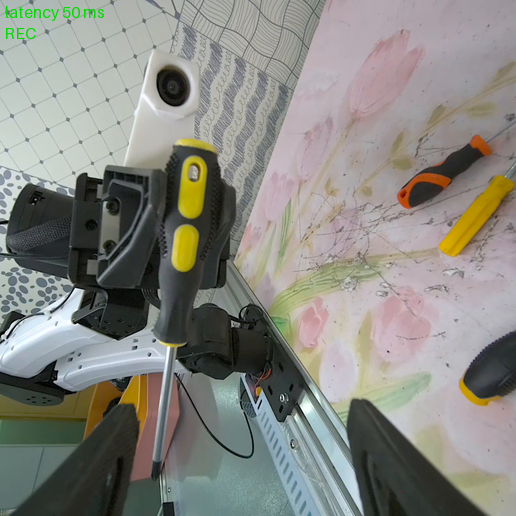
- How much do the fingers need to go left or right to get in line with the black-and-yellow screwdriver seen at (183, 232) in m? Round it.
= 0.02 to the left
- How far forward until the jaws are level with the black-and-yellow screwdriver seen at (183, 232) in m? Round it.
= 0.05
